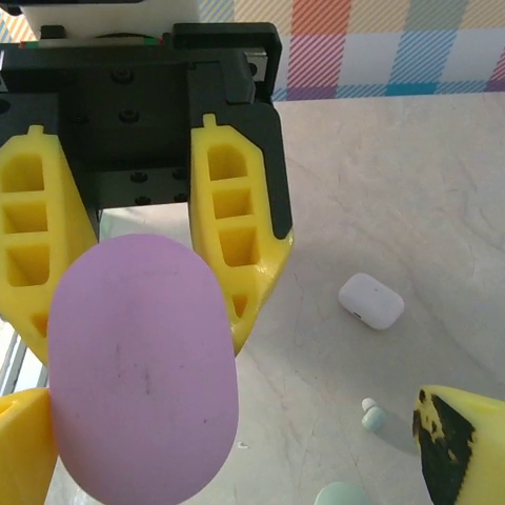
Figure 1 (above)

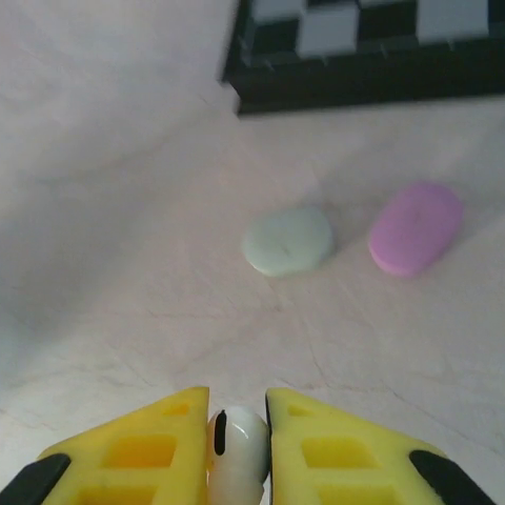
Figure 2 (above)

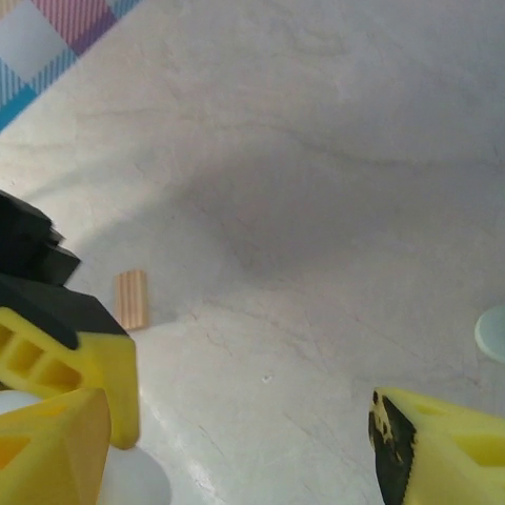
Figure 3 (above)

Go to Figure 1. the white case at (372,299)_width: 59 mm
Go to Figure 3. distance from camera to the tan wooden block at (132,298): 410 mm
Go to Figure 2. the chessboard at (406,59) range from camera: 267 mm
